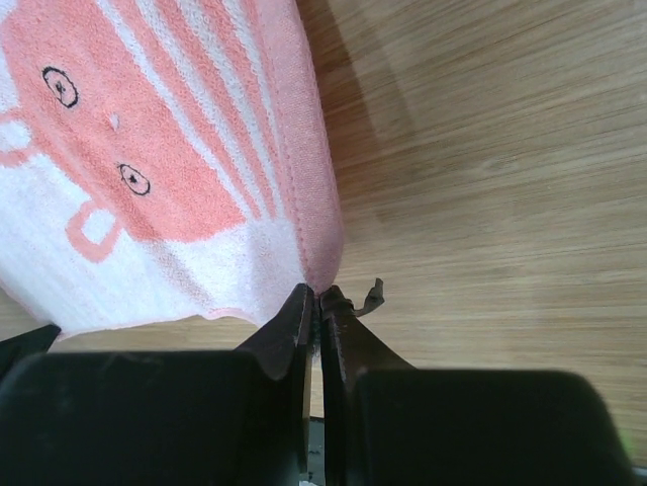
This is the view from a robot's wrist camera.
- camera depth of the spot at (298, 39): 0.125 meters
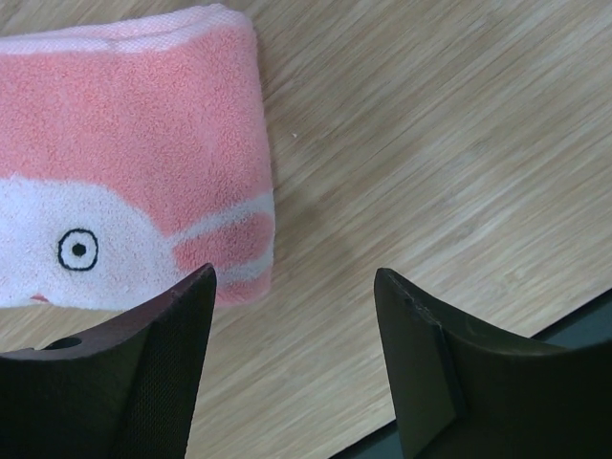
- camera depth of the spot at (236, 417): 0.206 meters
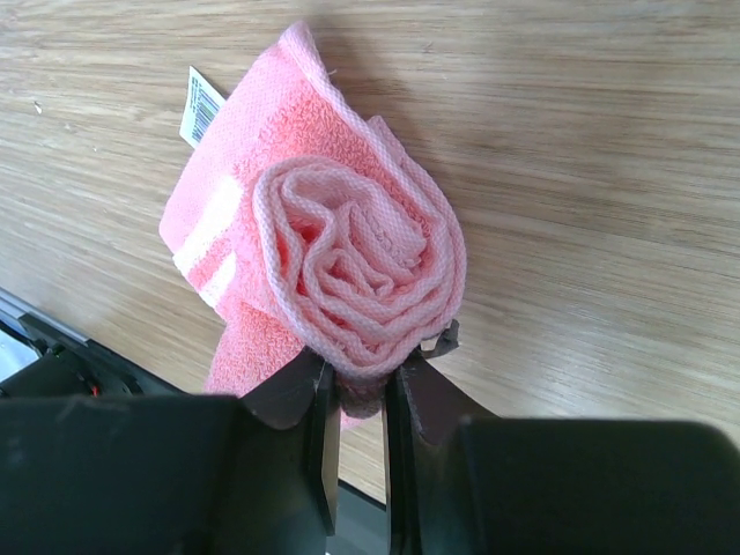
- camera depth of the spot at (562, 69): 0.102 meters
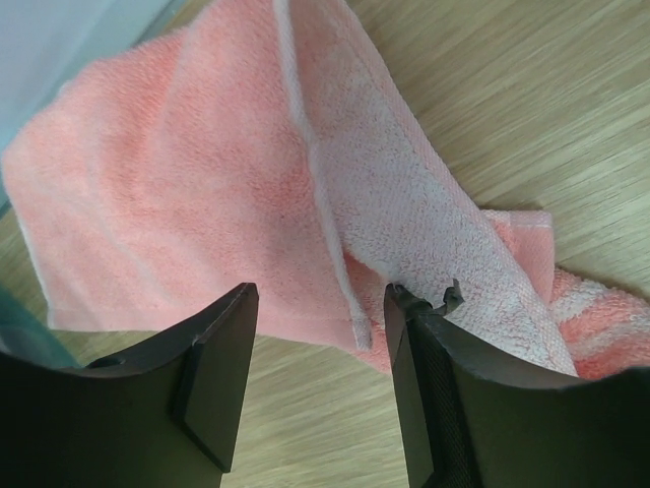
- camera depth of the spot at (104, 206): 0.193 meters
